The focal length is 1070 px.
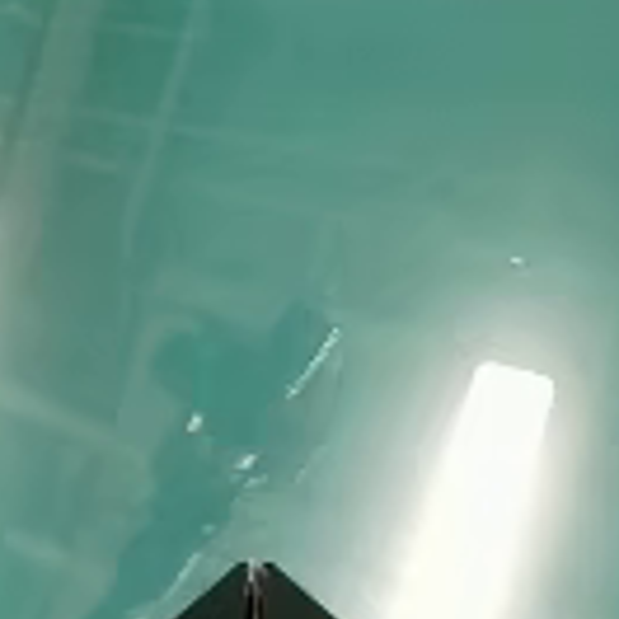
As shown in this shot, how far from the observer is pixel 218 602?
145mm

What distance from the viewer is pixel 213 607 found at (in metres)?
0.144

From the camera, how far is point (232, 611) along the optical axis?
0.141 metres

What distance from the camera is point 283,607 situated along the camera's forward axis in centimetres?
14.4
